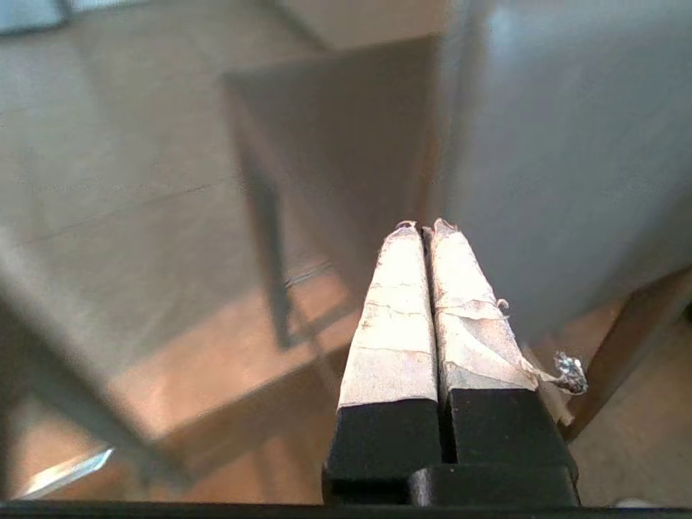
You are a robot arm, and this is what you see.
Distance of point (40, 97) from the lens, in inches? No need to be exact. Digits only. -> 62
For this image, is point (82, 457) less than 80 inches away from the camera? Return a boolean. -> true
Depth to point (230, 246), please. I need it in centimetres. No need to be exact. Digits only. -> 116
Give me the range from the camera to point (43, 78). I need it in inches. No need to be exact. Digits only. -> 65
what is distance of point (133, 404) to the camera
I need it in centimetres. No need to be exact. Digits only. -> 88
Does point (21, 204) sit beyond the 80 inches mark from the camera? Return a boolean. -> false
